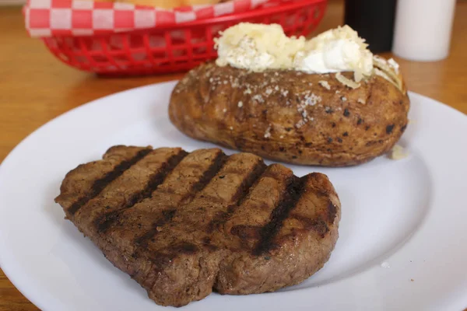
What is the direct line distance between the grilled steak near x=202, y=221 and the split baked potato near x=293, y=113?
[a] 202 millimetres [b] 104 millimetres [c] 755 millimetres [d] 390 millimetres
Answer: b
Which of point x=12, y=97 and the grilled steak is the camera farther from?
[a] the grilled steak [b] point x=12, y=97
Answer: b
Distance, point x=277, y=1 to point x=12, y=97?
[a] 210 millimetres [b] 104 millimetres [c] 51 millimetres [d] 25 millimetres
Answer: a
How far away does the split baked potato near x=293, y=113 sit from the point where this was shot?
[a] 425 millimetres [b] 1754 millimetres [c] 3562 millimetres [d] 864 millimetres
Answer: a
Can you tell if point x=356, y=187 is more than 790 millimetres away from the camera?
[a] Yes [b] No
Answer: b
